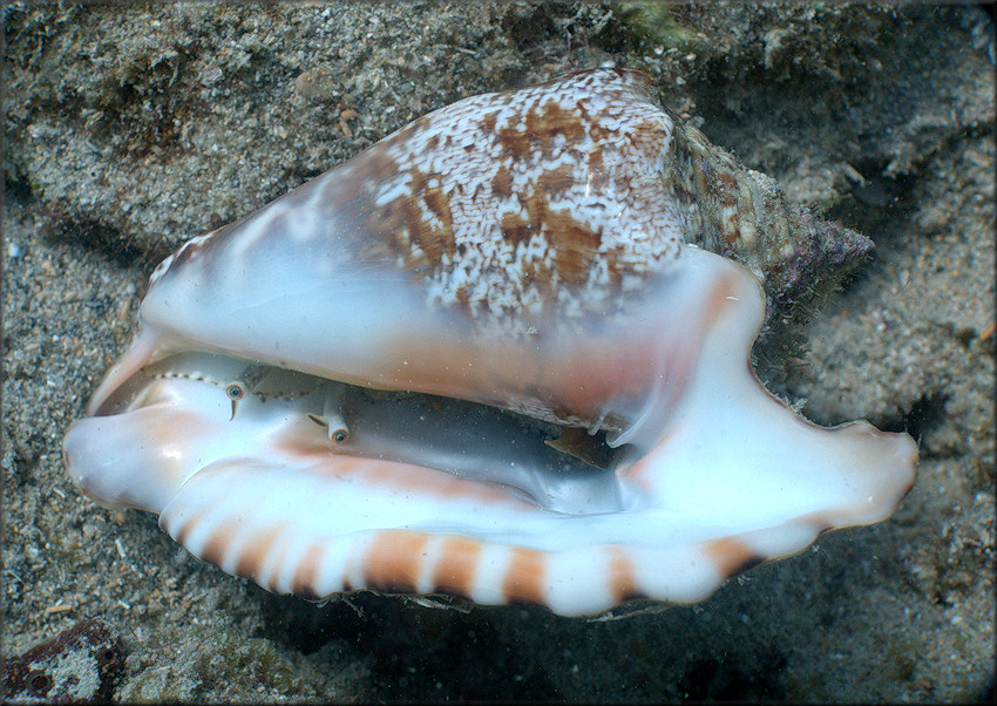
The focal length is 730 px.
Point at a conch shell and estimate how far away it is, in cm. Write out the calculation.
Position in the image: (481, 374)
Opposite edges: (100, 386), (909, 439)
Span in pixels = sqrt((909 - 100)^2 + (439 - 386)^2) = 811 px
True span ≈ 22.5 cm
Depth = focal length * true span / span in pixels = 730 * 22.5 / 811 = 20.3 cm
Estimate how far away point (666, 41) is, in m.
0.254
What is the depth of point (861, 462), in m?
0.190
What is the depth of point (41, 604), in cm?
23.8
